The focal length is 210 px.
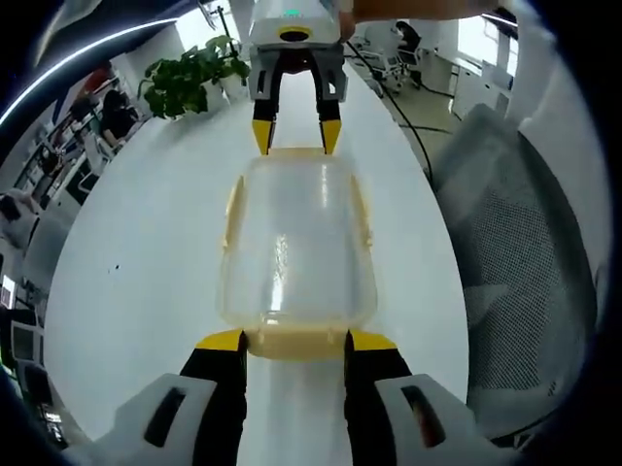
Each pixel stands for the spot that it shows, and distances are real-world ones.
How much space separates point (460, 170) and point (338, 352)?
32.3 centimetres

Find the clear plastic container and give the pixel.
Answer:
(296, 248)

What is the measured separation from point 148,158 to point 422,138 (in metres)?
2.152

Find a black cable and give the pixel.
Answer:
(405, 118)

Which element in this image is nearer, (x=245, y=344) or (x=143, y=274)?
(x=245, y=344)

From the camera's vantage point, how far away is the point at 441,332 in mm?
178

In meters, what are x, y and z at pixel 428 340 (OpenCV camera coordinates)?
(0.138, 0.118, 0.178)

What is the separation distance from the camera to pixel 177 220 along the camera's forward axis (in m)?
0.322

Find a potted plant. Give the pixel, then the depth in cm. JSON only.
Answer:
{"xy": [186, 78], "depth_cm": 39.3}

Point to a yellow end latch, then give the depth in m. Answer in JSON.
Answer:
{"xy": [296, 357], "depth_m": 0.108}

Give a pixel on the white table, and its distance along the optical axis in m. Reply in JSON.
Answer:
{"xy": [147, 272], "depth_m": 0.274}

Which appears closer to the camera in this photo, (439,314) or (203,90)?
(439,314)

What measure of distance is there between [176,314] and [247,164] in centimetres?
28.9

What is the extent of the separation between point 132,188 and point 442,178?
0.754m

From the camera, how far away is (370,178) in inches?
12.11

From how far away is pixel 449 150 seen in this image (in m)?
0.255

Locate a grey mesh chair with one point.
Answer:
(525, 252)

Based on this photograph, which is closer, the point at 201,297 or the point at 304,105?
the point at 201,297

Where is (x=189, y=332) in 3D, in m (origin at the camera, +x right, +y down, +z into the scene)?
(-0.152, 0.127, 0.217)

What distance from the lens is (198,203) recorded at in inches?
13.15

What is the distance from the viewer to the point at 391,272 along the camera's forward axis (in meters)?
0.227

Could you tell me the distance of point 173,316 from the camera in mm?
231

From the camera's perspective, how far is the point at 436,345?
17.2 cm
